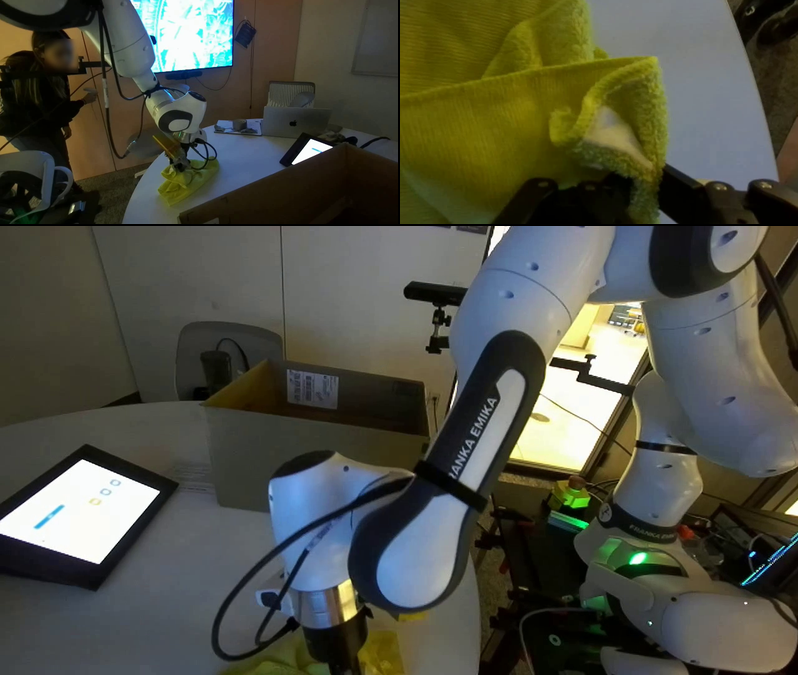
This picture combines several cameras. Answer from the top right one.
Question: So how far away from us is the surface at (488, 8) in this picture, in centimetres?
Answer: It's about 16.2 cm away.

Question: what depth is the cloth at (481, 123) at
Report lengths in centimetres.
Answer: Roughly 13.4 cm from the viewpoint.

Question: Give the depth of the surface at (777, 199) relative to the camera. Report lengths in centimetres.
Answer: About 11.7 cm from the camera.

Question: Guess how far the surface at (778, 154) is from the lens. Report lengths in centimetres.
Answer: Looks like 140.5 cm.

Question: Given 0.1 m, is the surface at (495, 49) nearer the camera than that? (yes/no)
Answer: no

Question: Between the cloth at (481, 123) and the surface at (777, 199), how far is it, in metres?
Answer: About 0.123 m apart.

